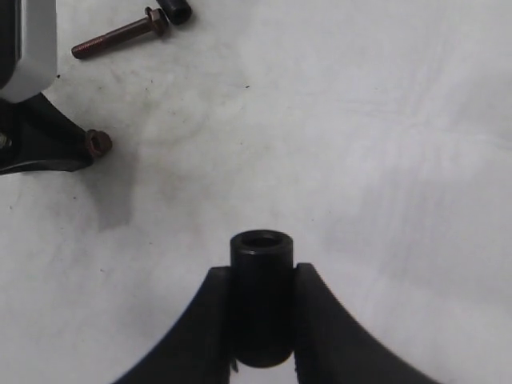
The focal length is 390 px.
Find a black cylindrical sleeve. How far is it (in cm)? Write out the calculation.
Location: (262, 304)
Edges: (259, 367), (263, 230)
Size in the image = sqrt((263 - 259)^2 + (367 - 230)^2) = 137 px
True size: about 3.7 cm
Distance from the camera = focal length * true size / size in the image = 390 * 3.7 / 137 = 10.5 cm
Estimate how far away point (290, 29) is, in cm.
25.0
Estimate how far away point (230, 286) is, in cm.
10.8
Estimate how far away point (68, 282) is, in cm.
25.9
